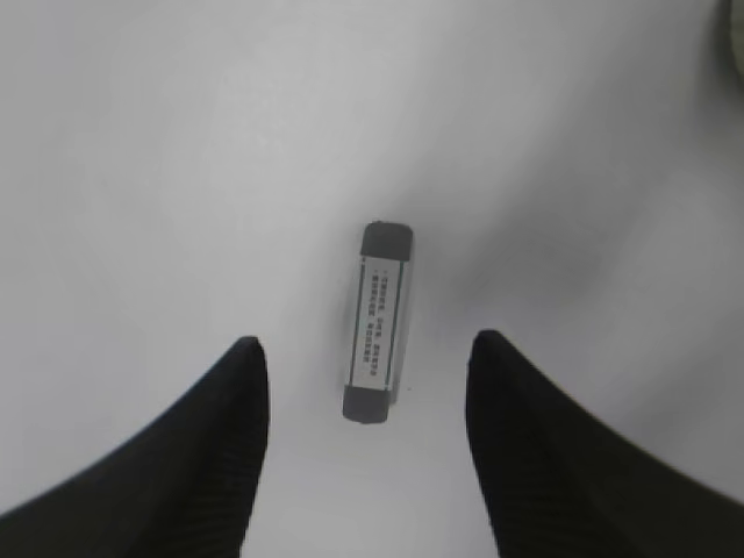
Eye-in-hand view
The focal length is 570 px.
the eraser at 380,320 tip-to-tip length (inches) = 2.7
